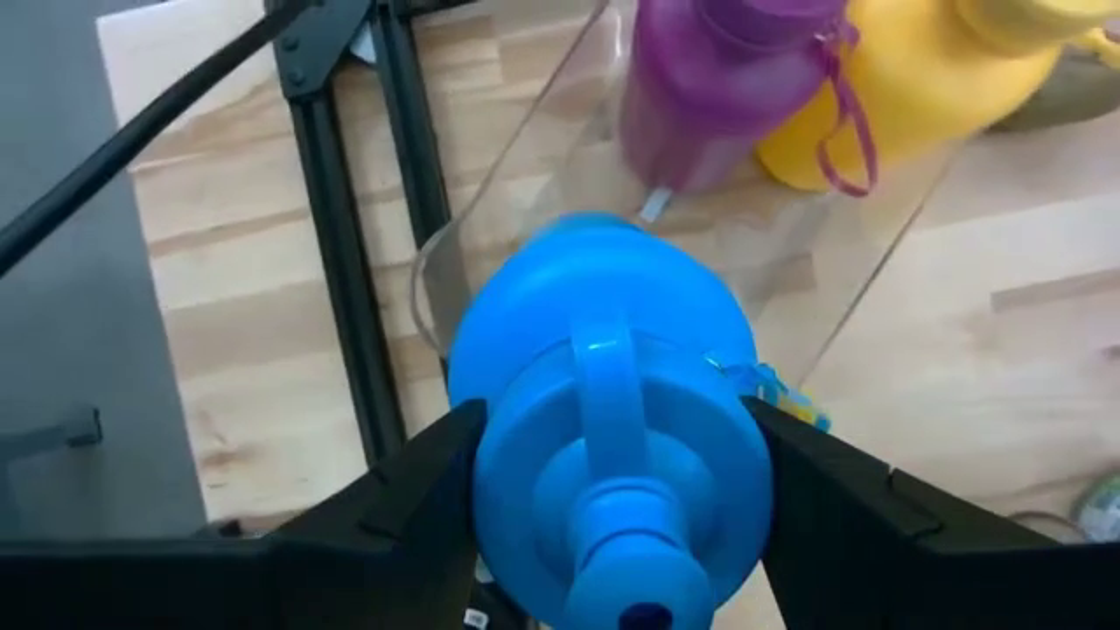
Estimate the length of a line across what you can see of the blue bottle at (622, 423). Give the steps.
Physical size ≈ 3.9 cm
Edges: (482, 441), (745, 408)
Apparent size = √((745 − 482)² + (441 − 408)²) = 265 px
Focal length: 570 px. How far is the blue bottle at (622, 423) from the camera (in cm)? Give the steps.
Distance from the camera = focal length × physical size / apparent size = 570 × 3.9 / 265 = 8.4 cm
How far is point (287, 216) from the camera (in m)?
0.343
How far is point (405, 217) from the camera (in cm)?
34.0
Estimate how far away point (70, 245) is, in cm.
128.5
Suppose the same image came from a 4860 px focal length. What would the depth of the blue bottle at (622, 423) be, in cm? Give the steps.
Distance from the camera = focal length × physical size / apparent size = 4860 × 3.9 / 265 = 71.5 cm
